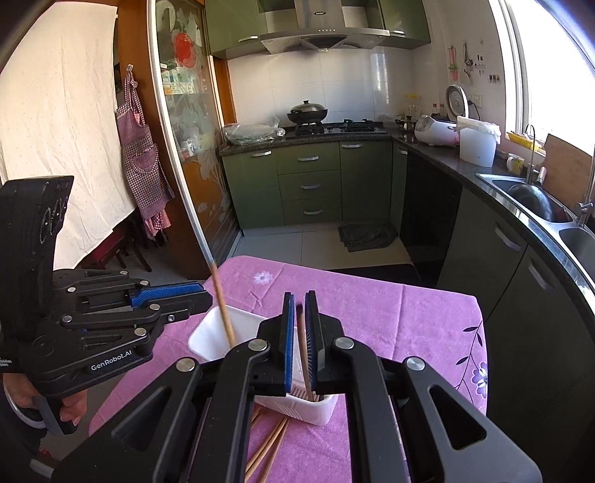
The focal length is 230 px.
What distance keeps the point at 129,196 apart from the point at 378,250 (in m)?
1.713

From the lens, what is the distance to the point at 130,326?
0.323ft

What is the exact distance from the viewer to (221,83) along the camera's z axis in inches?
60.46

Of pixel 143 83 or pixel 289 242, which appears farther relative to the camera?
pixel 289 242

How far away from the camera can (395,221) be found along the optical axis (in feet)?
5.535

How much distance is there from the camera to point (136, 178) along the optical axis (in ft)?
3.283

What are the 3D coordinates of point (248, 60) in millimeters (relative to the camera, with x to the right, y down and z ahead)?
(-428, -1667, 1538)

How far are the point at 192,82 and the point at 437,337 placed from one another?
5.738 ft

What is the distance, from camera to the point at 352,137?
1.454 meters

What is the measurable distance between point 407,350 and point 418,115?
6.655 feet

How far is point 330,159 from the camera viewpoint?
156.1 centimetres

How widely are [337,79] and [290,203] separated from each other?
1.223m

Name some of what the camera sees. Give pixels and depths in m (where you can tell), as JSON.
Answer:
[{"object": "darker chopstick", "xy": [305, 353]}, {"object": "holder", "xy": [208, 334], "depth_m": 0.215}]

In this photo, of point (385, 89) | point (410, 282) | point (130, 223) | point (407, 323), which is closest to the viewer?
point (407, 323)

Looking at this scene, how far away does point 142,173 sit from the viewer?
1011mm

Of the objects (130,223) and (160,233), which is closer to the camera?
(130,223)

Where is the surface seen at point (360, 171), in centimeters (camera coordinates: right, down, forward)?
(48.0, -55.0, 160.0)

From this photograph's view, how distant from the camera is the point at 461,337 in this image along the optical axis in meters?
0.293
